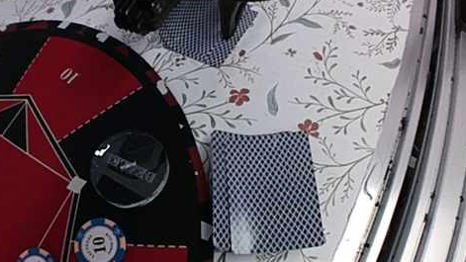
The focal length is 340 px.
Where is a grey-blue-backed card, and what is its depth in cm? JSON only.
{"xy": [272, 193], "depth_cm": 22.6}
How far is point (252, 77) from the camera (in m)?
0.285
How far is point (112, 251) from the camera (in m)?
0.224
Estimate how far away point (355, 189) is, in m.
0.240
